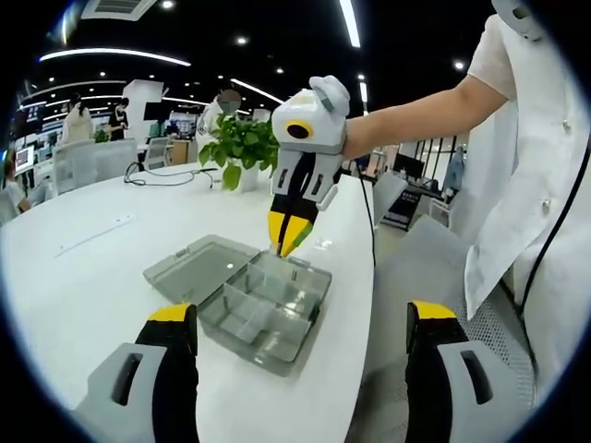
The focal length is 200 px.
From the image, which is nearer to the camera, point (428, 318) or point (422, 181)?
point (428, 318)

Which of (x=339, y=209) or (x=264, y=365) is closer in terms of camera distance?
(x=264, y=365)

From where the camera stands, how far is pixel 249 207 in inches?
22.90

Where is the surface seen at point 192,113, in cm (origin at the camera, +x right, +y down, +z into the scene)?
(-302.0, -301.1, 425.5)

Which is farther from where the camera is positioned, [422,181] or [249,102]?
[249,102]

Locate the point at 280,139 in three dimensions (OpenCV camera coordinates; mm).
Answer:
(-23, -92, 209)

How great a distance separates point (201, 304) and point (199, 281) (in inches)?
2.20

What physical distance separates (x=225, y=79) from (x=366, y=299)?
5579 millimetres

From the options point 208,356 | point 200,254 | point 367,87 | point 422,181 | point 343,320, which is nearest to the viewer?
point 208,356

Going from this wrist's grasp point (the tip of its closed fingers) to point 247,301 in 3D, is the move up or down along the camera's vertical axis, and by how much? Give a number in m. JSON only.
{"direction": "down", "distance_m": 0.034}

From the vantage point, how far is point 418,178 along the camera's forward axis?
301.5 centimetres

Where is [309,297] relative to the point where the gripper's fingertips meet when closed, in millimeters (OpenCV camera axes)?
(11, 59, 164)

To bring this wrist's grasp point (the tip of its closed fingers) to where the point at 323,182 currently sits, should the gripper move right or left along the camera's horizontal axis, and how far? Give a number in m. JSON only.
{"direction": "right", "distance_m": 0.022}

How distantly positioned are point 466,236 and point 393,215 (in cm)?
132.3

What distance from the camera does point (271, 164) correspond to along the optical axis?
2.244 ft

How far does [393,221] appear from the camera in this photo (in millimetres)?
2886

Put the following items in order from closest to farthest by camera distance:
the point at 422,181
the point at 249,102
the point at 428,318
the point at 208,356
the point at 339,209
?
the point at 428,318 < the point at 208,356 < the point at 339,209 < the point at 422,181 < the point at 249,102

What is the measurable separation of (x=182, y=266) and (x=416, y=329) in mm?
296

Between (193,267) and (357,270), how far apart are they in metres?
0.301

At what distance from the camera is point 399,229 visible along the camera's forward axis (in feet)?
9.188

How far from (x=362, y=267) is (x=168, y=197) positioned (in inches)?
24.38

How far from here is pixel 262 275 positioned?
294mm

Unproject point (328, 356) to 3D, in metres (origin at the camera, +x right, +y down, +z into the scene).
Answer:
(0.034, 0.162, 0.188)

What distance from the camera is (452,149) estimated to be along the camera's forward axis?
3.380 m

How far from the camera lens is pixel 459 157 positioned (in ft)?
6.718

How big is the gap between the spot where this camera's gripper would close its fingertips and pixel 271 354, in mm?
73

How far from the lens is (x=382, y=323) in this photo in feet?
0.804
